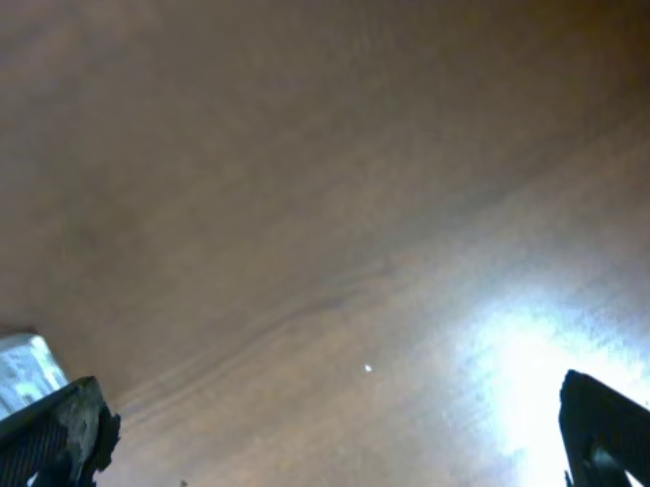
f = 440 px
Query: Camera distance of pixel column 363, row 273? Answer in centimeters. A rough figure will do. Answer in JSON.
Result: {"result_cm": 36}
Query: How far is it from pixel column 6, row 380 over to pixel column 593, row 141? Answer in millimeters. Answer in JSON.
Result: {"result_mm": 474}
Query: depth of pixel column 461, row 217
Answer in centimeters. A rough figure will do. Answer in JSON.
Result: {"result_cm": 37}
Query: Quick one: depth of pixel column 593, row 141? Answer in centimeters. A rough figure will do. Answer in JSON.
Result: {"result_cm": 37}
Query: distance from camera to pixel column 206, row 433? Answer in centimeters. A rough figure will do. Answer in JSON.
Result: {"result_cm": 36}
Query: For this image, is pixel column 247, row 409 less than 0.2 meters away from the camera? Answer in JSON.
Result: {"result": false}
